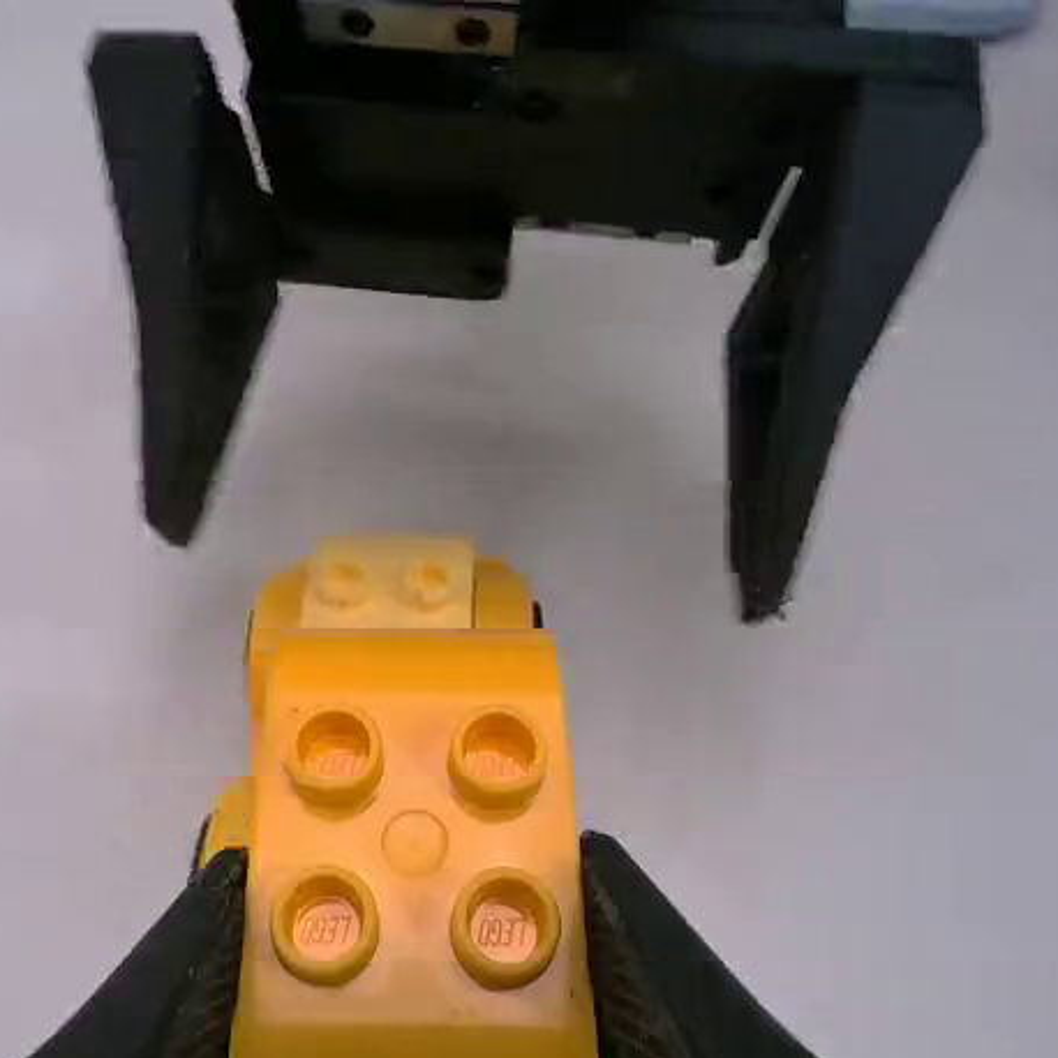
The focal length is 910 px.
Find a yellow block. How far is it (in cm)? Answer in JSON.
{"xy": [414, 957], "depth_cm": 8.0}
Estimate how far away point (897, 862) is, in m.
0.175
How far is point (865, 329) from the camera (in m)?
0.132
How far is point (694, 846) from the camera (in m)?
0.179
